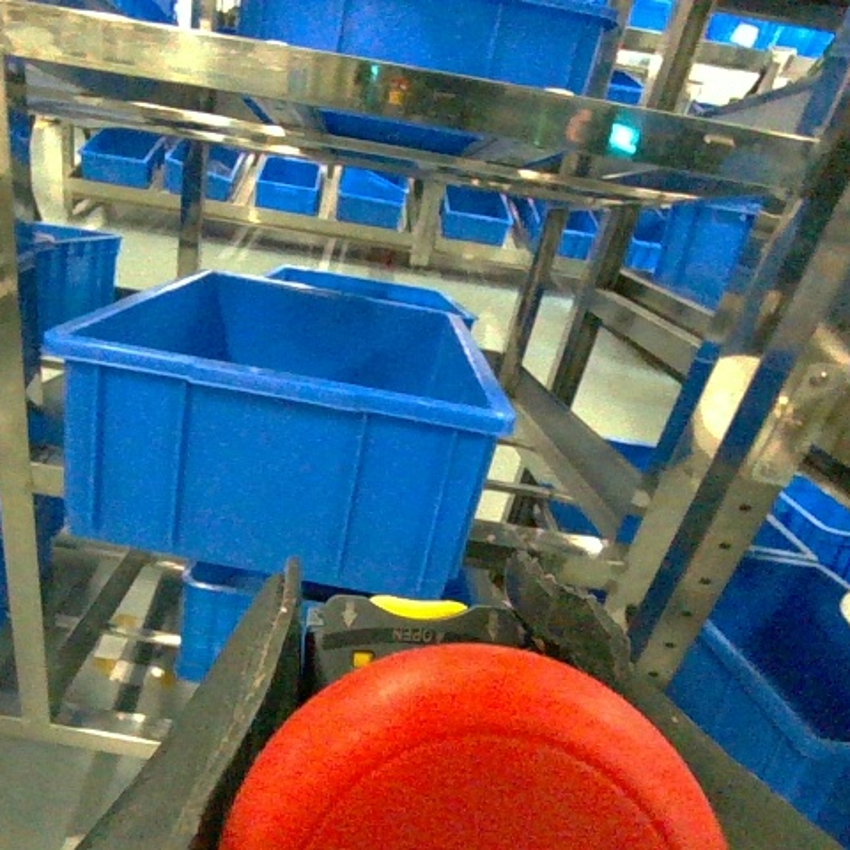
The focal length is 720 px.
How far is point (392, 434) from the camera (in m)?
0.534
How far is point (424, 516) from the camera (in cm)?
55.9
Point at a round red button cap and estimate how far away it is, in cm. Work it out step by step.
Position in the image: (464, 744)
Edges: (266, 747), (672, 747)
Apparent span = 672 - 266 = 406 px
Physical span ≈ 3.6 cm
Depth = focal length · physical span / apparent span = 720 · 3.6 / 406 = 6.4 cm
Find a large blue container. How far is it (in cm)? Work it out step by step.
Position in the image: (252, 417)
Edges: (67, 388), (486, 467)
Apparent span = √((486 - 67)² + (467 - 388)²) = 426 px
Physical span ≈ 32.7 cm
Depth = focal length · physical span / apparent span = 720 · 32.7 / 426 = 55.3 cm
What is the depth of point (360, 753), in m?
0.061
